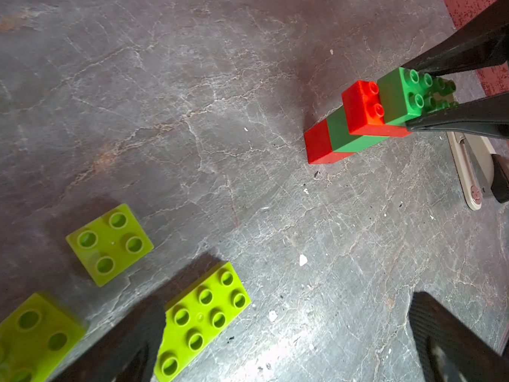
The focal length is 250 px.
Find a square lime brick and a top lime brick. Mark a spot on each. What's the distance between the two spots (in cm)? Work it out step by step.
Square lime brick: pixel (111, 242), depth ≈ 14.4 cm
Top lime brick: pixel (204, 309), depth ≈ 16.0 cm
Gap in the image plane ≈ 6.5 cm
Depth gap = 16.0 - 14.4 = 1.6 cm
Straight-line distance = √(gap in the image plane² + depth gap²) = √(6.5² + 1.6²) = 6.7 cm
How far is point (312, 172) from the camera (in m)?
0.26
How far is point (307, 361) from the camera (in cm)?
20.4
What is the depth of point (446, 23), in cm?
56.4
